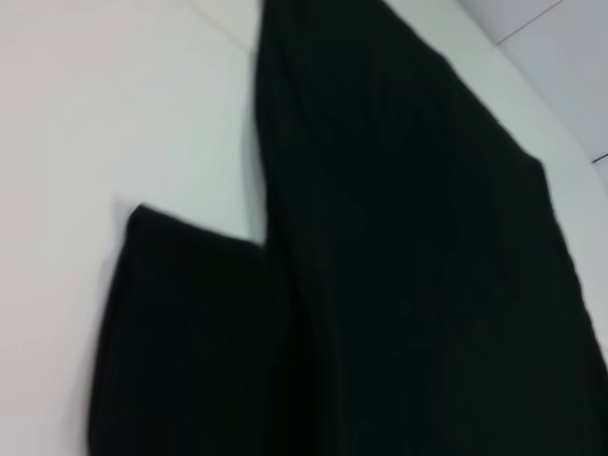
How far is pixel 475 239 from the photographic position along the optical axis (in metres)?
0.53

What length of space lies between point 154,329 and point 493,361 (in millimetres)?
301

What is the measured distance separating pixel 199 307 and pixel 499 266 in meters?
0.37

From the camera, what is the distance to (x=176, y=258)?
0.847ft

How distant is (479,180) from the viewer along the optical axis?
0.61 metres

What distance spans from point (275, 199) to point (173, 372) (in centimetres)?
13.2

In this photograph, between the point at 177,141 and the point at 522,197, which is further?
the point at 522,197

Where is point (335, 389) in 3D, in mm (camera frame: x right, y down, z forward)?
(19, 80, 293)

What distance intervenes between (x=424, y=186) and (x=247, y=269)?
10.16 inches

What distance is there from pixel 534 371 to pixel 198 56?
371mm

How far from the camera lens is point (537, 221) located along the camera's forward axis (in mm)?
692

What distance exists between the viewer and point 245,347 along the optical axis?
0.27m

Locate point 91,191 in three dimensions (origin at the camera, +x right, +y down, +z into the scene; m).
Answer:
(-0.087, -0.017, 0.246)

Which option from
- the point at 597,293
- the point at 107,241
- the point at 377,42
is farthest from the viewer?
the point at 597,293

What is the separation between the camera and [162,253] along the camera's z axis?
0.834 ft

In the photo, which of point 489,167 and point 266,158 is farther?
point 489,167

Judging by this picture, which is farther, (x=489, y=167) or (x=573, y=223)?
(x=573, y=223)

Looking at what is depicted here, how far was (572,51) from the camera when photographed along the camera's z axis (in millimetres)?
1010

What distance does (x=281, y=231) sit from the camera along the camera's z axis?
1.061 feet

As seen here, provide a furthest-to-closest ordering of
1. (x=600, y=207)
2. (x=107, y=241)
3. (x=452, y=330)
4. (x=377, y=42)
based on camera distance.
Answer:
(x=600, y=207) > (x=377, y=42) > (x=452, y=330) > (x=107, y=241)

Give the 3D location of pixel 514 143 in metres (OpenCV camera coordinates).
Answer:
(0.285, -0.116, 0.768)

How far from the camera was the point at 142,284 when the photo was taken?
0.24 m

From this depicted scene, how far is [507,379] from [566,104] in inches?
32.23
